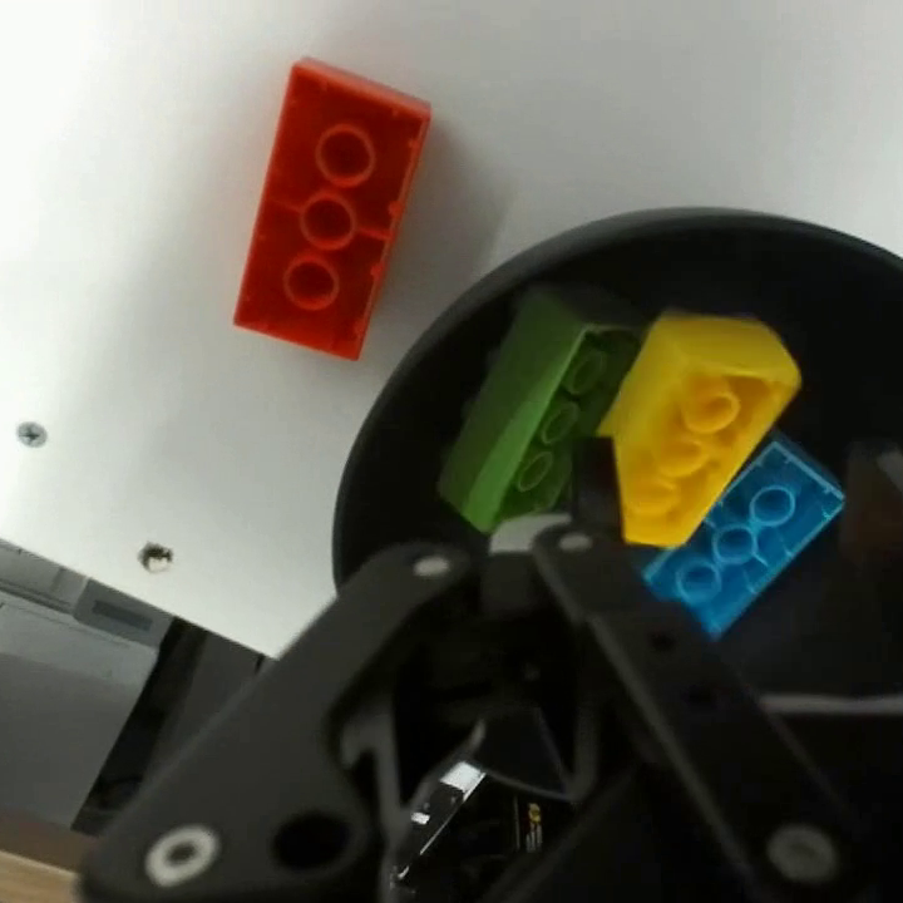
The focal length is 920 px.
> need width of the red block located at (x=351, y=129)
3.2 cm.
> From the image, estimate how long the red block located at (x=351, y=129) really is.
6.6 cm.
